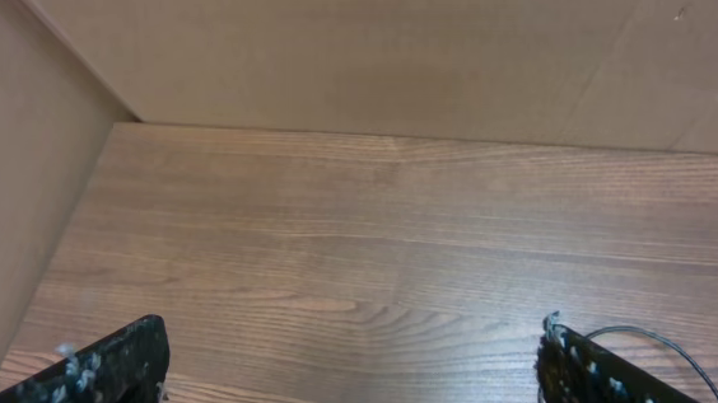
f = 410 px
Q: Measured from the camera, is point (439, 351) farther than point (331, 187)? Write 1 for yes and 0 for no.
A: 0
